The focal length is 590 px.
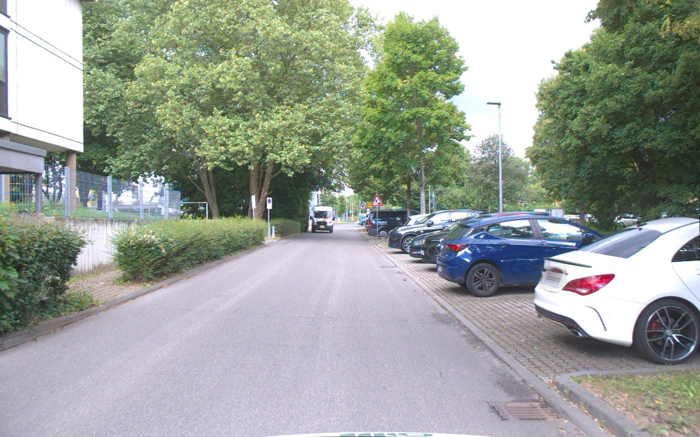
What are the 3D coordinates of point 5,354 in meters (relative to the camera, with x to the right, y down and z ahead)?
(-3.93, 1.50, 6.60)

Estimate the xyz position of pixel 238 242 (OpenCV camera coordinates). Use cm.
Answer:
(-441, 100, 2209)

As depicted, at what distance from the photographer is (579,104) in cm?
3000

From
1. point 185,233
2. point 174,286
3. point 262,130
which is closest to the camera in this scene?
point 174,286

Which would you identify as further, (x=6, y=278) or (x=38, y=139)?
(x=38, y=139)

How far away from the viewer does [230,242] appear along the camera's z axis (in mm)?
20983

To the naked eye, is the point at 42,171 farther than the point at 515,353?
Yes

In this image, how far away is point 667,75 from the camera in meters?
22.3

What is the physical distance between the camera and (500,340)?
7.46 meters

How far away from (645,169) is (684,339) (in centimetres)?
2571

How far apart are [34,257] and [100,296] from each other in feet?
12.8

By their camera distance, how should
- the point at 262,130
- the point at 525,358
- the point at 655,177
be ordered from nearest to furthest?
1. the point at 525,358
2. the point at 655,177
3. the point at 262,130

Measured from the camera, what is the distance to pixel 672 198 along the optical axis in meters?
25.1

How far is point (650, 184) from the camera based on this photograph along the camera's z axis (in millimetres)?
27987

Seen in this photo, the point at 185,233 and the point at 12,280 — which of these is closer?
the point at 12,280

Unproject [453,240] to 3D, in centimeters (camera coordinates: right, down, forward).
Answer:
(193, 48, 1159)

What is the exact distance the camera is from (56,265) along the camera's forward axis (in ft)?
26.1

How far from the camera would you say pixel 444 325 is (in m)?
8.50

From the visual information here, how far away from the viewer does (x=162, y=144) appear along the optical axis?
3980cm

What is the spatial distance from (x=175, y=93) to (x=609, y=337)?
3347 centimetres

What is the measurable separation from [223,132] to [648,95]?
23438 millimetres

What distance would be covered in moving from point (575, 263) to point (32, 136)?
54.8 ft

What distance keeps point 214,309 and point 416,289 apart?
15.4 ft
